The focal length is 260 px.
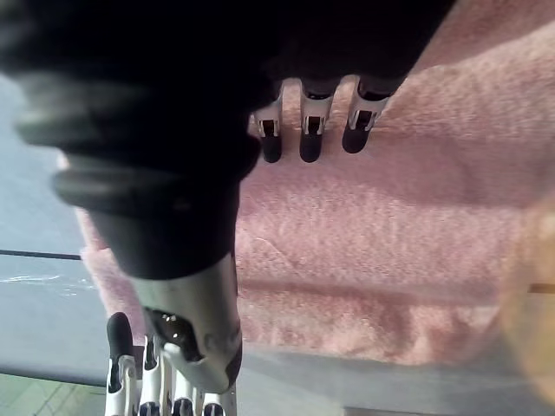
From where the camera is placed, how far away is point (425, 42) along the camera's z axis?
0.066m

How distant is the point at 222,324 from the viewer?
8.7 centimetres

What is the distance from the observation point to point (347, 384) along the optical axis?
0.336 m

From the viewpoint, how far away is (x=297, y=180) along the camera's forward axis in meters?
0.183

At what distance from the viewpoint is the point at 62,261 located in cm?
32.1

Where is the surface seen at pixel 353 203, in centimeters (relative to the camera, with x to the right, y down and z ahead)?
(5.9, -1.1, 18.7)

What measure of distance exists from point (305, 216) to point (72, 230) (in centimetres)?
27.7

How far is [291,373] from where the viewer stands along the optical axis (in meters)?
0.342

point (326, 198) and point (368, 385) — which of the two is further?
point (368, 385)

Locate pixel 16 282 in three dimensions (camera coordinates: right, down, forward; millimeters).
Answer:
(-345, 87, 349)

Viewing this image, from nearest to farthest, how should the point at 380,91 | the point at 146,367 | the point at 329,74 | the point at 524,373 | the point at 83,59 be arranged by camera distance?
the point at 83,59
the point at 329,74
the point at 380,91
the point at 146,367
the point at 524,373

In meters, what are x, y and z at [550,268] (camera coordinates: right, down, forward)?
(0.240, 0.043, 0.220)

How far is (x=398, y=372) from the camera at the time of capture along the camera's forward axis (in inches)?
12.31

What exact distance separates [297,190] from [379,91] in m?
0.089

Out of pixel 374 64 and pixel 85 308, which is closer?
pixel 374 64

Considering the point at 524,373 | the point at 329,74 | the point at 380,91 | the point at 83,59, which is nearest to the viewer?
the point at 83,59

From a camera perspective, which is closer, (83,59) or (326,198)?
(83,59)

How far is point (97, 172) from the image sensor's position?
0.160 feet

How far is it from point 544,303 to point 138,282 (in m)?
0.353

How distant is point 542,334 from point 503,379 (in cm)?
7.8

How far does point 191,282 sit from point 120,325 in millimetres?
145

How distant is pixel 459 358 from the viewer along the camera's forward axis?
0.283 meters

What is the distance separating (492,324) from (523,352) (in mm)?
79
